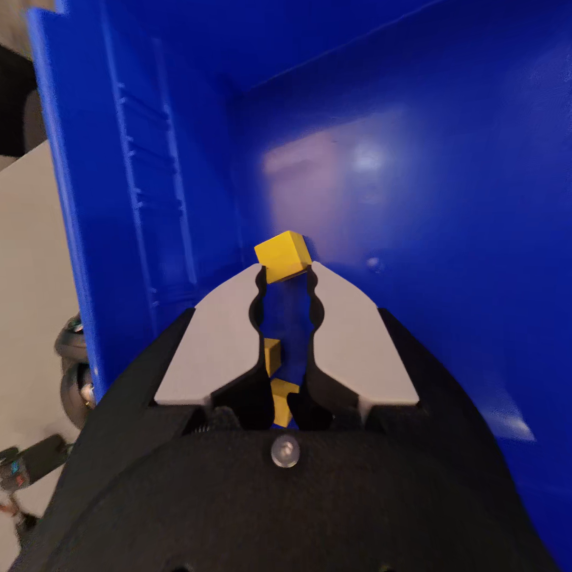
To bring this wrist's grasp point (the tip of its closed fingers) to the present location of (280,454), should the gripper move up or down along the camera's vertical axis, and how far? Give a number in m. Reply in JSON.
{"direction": "down", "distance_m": 0.046}

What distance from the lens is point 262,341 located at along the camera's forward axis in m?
0.079

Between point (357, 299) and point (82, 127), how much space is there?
0.424 feet

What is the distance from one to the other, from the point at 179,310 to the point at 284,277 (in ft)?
0.198

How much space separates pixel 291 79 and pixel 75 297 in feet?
1.218

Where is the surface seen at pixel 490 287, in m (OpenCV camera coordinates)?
(0.110, 0.001, 0.128)

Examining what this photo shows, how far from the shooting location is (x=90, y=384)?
0.234 meters

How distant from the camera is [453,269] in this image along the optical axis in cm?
13.4

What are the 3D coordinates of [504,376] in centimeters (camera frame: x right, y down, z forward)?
(11.9, 4.9, 13.0)

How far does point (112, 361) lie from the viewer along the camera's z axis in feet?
0.319

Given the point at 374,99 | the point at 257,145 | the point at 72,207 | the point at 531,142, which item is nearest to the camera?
the point at 72,207

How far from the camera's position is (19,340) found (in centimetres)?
38.9

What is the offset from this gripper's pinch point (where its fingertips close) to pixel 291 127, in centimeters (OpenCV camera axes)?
(0.3, -9.4, 1.5)

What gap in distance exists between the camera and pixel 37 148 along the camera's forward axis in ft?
1.082

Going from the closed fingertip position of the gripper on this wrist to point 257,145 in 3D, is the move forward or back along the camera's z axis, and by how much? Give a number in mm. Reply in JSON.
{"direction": "forward", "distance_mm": 26}

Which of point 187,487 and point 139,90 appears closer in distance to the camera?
point 187,487

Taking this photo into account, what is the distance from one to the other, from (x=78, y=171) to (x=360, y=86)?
15.1 cm

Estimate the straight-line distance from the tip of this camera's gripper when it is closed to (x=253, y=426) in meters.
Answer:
0.102

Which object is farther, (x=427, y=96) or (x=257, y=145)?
(x=257, y=145)

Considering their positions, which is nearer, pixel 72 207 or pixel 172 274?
pixel 72 207

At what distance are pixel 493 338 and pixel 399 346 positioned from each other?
0.307 feet

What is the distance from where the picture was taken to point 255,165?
170 millimetres

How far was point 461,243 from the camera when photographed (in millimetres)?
131

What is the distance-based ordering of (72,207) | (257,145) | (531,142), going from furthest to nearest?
(257,145) > (531,142) > (72,207)

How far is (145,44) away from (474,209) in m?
0.190

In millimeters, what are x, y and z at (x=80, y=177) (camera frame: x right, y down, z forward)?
(-80, -42, 93)

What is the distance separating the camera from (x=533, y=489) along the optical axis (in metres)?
0.130
